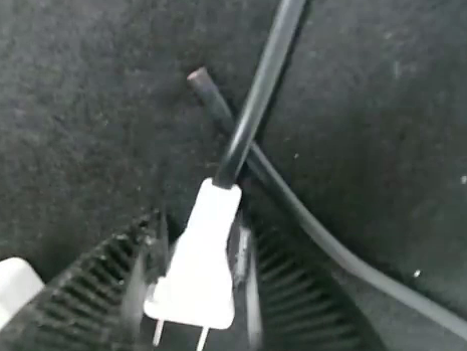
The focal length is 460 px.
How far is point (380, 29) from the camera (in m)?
0.09
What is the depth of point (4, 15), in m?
0.09
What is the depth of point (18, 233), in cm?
12.0
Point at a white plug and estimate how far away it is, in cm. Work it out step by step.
Position in the image: (195, 297)
Opposite edges: (186, 324), (210, 179)
Apparent size = sqrt((210 - 186)^2 + (324 - 179)^2) = 147 px
True size: about 3.6 cm
Depth = focal length * true size / apparent size = 460 * 3.6 / 147 = 11.3 cm
